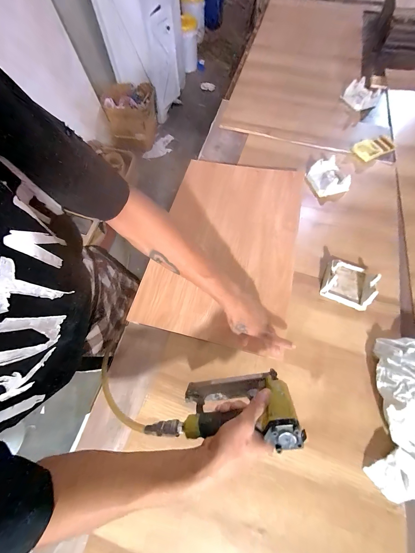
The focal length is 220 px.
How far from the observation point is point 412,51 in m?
0.963

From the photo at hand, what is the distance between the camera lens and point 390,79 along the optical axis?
2.949ft

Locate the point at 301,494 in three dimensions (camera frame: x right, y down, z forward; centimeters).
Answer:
(17.6, 40.9, 39.5)

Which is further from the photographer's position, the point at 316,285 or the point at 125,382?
the point at 316,285

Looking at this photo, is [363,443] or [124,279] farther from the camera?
[124,279]

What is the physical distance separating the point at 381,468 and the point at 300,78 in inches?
52.45

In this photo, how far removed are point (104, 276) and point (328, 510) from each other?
679mm

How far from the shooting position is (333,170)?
73.5 cm

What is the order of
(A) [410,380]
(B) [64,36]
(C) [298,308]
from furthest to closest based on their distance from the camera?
1. (B) [64,36]
2. (C) [298,308]
3. (A) [410,380]

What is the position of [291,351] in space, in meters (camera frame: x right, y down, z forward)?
(0.199, 0.179, 0.505)

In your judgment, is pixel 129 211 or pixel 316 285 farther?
pixel 316 285

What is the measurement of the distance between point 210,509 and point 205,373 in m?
0.231

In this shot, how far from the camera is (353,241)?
63.0 centimetres

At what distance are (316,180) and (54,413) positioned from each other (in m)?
1.730

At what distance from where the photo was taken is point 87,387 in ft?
4.389

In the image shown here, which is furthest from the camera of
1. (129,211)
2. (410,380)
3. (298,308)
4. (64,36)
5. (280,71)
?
(64,36)

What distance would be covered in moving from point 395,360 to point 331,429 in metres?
0.196

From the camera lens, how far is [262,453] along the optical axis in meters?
0.420

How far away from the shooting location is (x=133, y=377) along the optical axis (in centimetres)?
48.7

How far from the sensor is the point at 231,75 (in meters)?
2.161

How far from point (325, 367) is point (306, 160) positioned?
705 mm

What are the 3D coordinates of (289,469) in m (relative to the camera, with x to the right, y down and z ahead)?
(0.158, 0.373, 0.410)

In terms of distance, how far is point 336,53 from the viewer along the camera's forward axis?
100.4 centimetres
